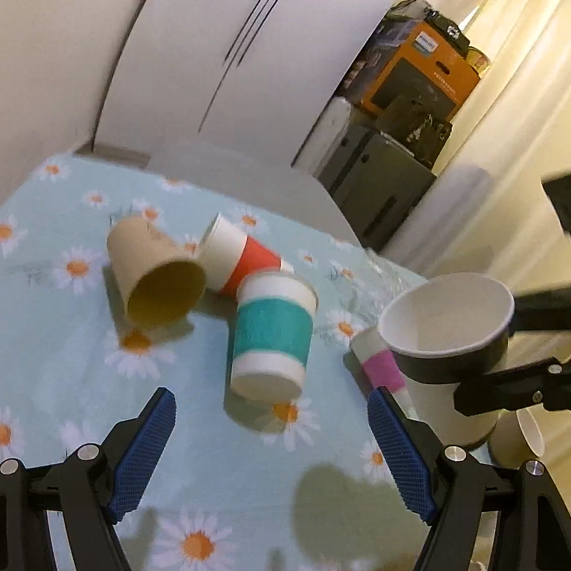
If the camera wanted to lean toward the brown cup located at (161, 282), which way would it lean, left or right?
Left
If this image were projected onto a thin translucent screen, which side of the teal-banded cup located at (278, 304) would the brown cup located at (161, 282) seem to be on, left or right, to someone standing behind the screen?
Right
